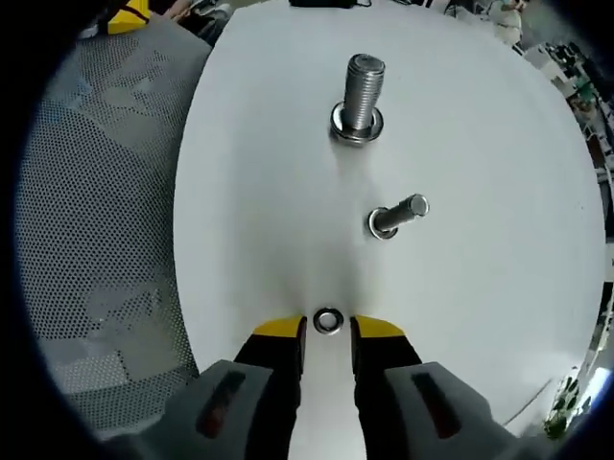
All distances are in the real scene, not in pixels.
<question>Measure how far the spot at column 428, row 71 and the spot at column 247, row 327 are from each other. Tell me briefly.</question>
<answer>It comes to 11.8 inches.</answer>
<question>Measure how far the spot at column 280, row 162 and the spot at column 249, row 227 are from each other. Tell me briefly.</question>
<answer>It comes to 2.0 inches.</answer>
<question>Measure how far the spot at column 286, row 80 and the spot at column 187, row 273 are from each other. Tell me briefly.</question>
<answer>It comes to 7.1 inches.</answer>
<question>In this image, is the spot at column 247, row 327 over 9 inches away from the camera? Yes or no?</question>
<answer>No.</answer>
